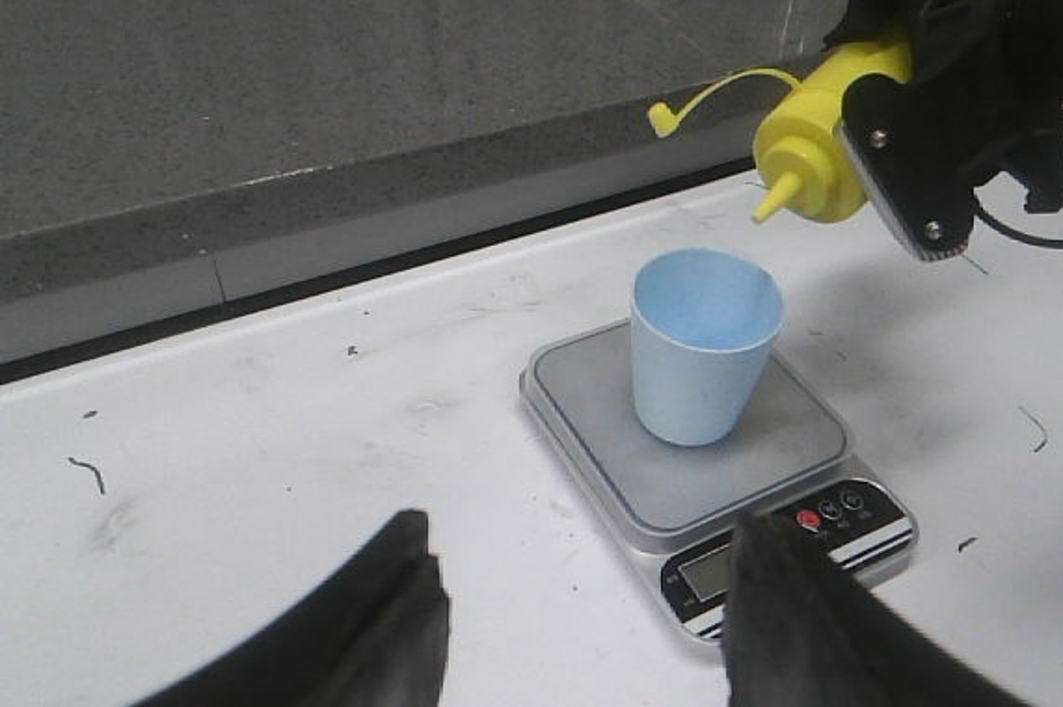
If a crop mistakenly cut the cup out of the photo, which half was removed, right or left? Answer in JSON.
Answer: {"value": "right"}
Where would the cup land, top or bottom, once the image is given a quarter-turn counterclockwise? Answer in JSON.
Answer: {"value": "top"}
